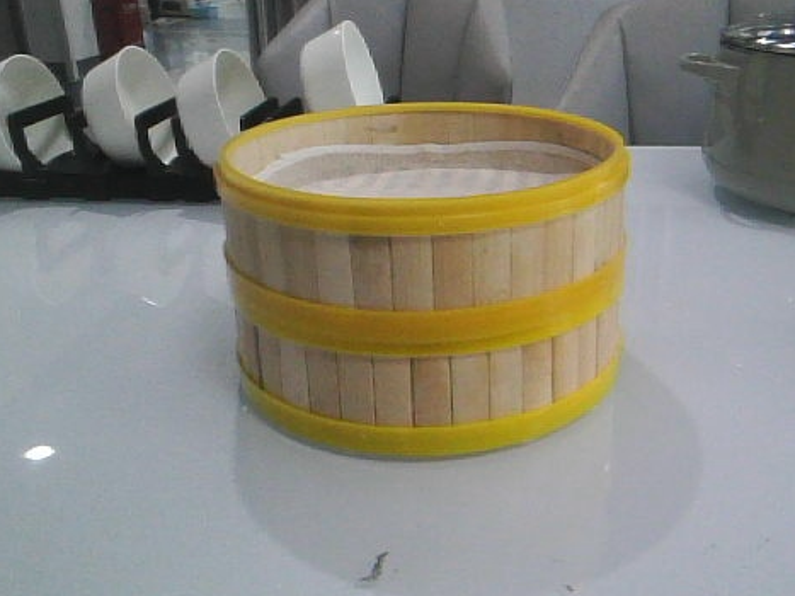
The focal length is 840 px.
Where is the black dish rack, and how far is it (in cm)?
(142, 172), 78.7 cm
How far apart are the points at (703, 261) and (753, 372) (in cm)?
17.0
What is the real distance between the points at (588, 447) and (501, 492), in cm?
5.6
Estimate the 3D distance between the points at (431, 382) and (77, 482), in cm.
17.2
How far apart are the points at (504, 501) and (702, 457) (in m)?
0.102
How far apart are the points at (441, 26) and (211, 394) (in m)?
1.209
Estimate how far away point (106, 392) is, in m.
0.466
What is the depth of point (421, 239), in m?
0.358
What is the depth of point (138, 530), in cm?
36.0
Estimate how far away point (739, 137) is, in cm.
70.4
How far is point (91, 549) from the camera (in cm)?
34.7
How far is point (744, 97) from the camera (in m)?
0.695
